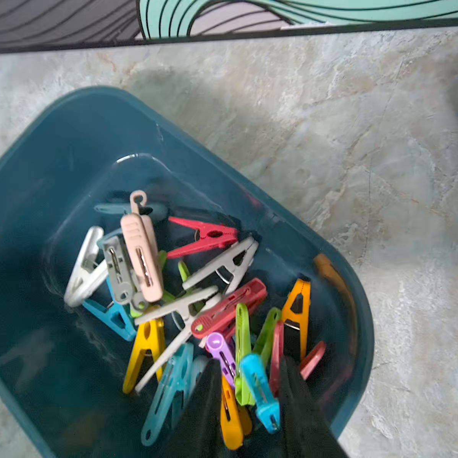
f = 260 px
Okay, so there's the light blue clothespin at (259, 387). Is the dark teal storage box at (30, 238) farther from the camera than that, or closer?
Farther.

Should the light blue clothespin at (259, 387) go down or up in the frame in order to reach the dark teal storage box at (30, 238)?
Up.

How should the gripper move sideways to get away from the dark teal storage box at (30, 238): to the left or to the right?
Right.

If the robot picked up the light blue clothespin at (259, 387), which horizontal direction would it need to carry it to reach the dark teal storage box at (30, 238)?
Left.

